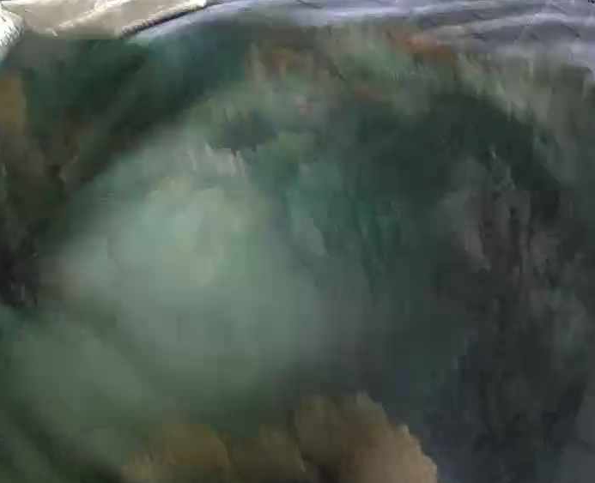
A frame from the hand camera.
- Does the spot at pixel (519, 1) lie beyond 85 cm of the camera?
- No
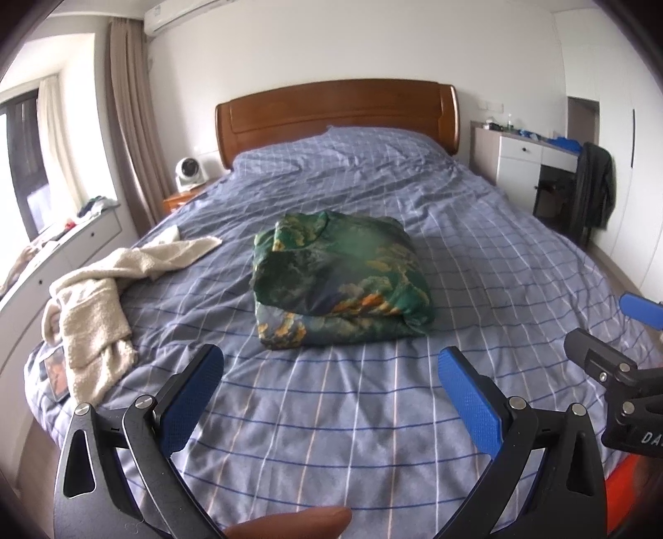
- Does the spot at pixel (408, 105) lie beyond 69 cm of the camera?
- Yes
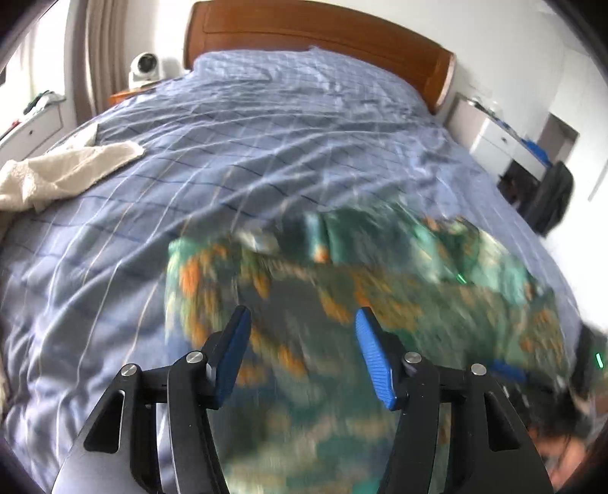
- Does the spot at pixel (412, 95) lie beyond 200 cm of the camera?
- No
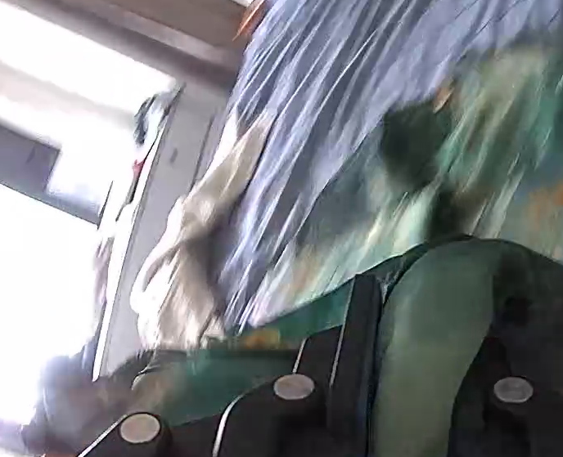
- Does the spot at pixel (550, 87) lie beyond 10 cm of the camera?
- Yes
